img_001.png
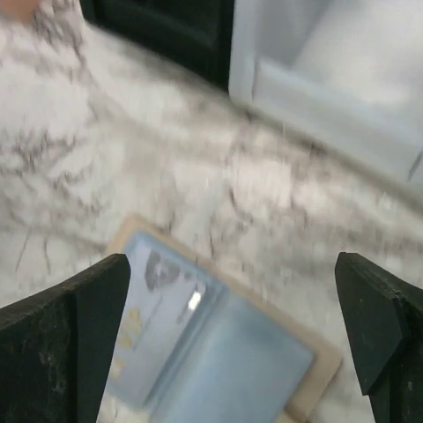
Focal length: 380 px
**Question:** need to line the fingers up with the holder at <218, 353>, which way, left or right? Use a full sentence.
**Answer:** For alignment with the holder at <218, 353>, the direction of travel is left.

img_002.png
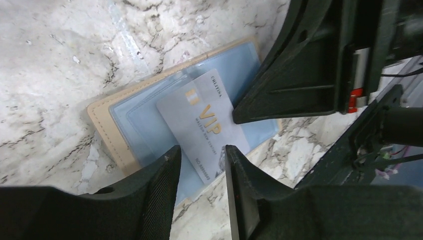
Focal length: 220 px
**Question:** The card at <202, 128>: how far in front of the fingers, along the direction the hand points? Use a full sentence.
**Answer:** The axial distance from the jaws to the card at <202, 128> is 2.9cm.

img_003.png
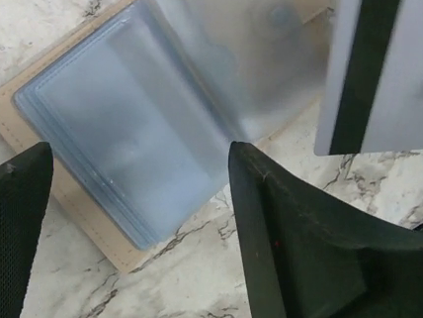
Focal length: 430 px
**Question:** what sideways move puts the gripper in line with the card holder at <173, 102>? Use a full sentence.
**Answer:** To be in line with the card holder at <173, 102>, the fingertips should slide 1.4cm right.

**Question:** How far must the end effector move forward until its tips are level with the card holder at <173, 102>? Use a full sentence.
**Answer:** Projected onto the approach axis, the distance from the fingertips to the card holder at <173, 102> comes to 4.9cm.

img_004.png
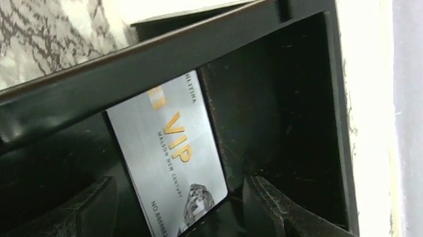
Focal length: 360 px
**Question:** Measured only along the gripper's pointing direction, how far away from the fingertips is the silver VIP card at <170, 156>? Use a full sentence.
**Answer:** For the fingertips to be even with the silver VIP card at <170, 156>, the arm must advance 2.8cm.

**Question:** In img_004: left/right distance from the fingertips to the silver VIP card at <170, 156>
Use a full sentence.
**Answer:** I need to move sideways to line up with the silver VIP card at <170, 156>, and the move is 0.6cm left.

